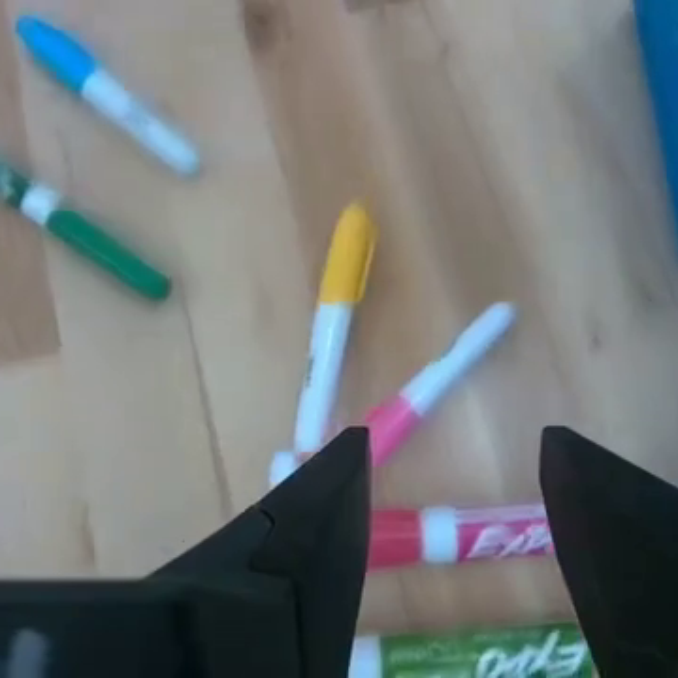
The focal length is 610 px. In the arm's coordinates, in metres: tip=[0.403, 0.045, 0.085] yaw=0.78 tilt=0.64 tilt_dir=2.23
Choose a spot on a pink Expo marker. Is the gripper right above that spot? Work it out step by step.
Pink Expo marker: at (452, 537)
Spot straight below the gripper: (404, 478)
Offset right in the picture ≈ 0.013 m
Offset up in the picture ≈ -0.018 m
Picture right, in the arm's axes = (cos(yaw), sin(yaw)) = (cos(0.78), sin(0.78)) = (0.711, 0.703)
Picture up, in the arm's axes = (-sin(yaw), cos(yaw)) = (-0.703, 0.711)
Move = offset right × picture right + offset up × picture up = 0.013 × (0.711, 0.703) + (-0.018) × (-0.703, 0.711) = (0.022, -0.004) m
Goal = tip + move = (0.403, 0.045) + (0.022, -0.004) = (0.425, 0.041) m
Length of the move = √(0.022² + (-0.004)²) = 0.022 m
Lined up (within 0.02 m)? 0.022 ≥ 0.02, so no
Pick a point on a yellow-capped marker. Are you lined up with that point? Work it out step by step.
Yellow-capped marker: at (330, 328)
Spot straight below the gripper: (404, 478)
Offset right in the picture ≈ -0.026 m
Offset up in the picture ≈ 0.048 m
Picture right, in the arm's axes = (cos(yaw), sin(yaw)) = (cos(0.78), sin(0.78)) = (0.711, 0.703)
Picture up, in the arm's axes = (-sin(yaw), cos(yaw)) = (-0.703, 0.711)
Move = offset right × picture right + offset up × picture up = -0.026 × (0.711, 0.703) + 0.048 × (-0.703, 0.711) = (-0.052, 0.016) m
Goal = tip + move = (0.403, 0.045) + (-0.052, 0.016) = (0.351, 0.061) m
Length of the move = √((-0.052)² + 0.016²) = 0.054 m
Lined up (within 0.02 m)? 0.054 ≥ 0.02, so no
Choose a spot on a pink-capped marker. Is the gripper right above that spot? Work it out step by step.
Pink-capped marker: at (434, 379)
Spot straight below the gripper: (404, 478)
Offset right in the picture ≈ 0.009 m
Offset up in the picture ≈ 0.032 m
Picture right, in the arm's axes = (cos(yaw), sin(yaw)) = (cos(0.78), sin(0.78)) = (0.711, 0.703)
Picture up, in the arm's axes = (-sin(yaw), cos(yaw)) = (-0.703, 0.711)
Move = offset right × picture right + offset up × picture up = 0.009 × (0.711, 0.703) + 0.032 × (-0.703, 0.711) = (-0.016, 0.029) m
Goal = tip + move = (0.403, 0.045) + (-0.016, 0.029) = (0.387, 0.074) m
Length of the move = √((-0.016)² + 0.029²) = 0.033 m
Lined up (within 0.02 m)? 0.033 ≥ 0.02, so no
